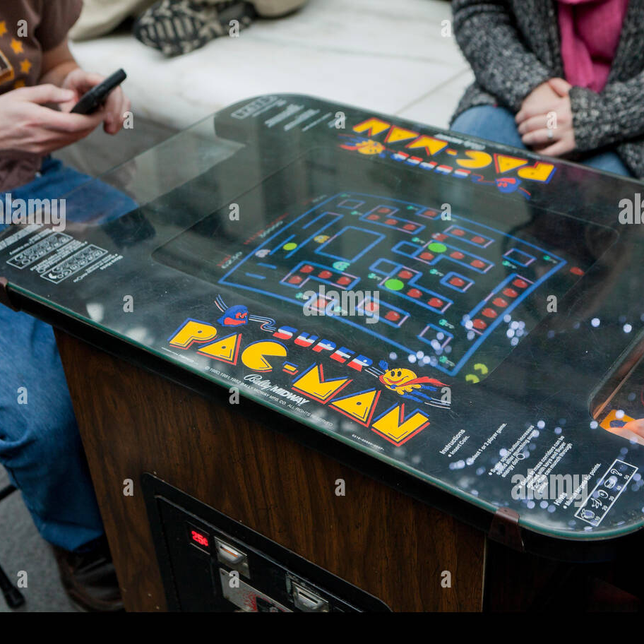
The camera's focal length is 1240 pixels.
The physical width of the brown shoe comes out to 0.09 meters.
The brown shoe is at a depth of 2.10 meters.
